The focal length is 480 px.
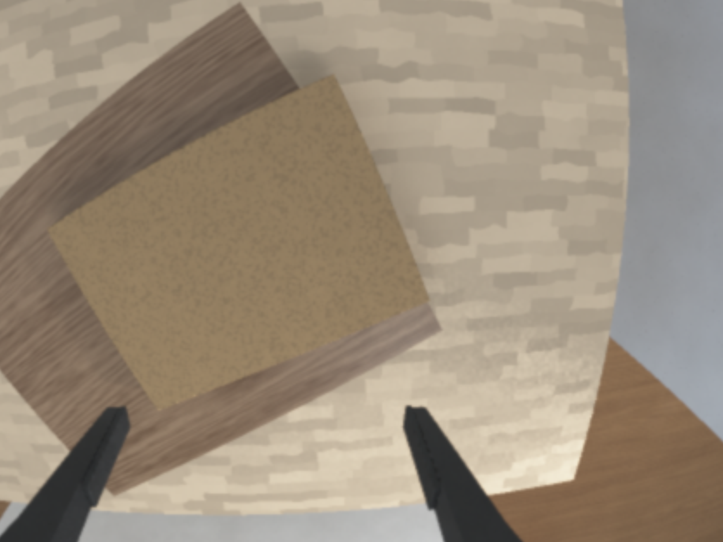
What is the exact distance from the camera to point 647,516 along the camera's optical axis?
1511 millimetres

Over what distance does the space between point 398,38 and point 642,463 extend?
169.6 centimetres

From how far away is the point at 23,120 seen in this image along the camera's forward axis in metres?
0.25

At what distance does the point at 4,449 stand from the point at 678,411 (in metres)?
1.78

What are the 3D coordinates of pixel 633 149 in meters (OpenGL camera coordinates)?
(0.395, 0.179, -0.601)

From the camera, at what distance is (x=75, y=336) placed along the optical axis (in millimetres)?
303

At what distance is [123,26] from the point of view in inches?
9.70

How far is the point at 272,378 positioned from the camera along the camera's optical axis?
32.9cm

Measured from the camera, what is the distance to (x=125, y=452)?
1.107 feet

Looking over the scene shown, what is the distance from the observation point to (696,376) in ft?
1.61

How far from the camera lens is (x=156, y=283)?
0.28 meters

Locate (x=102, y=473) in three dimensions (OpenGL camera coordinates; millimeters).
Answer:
(-76, -60, -118)
